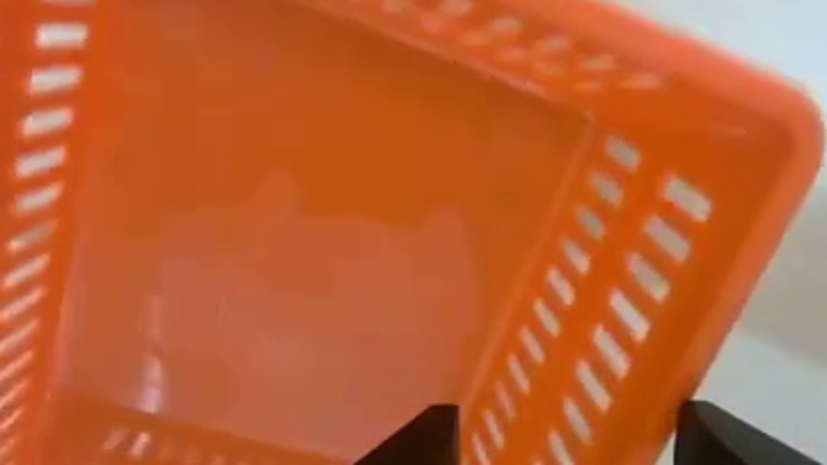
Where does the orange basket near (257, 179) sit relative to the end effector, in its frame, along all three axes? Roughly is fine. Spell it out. left: six centimetres, up: three centimetres, forward: six centimetres
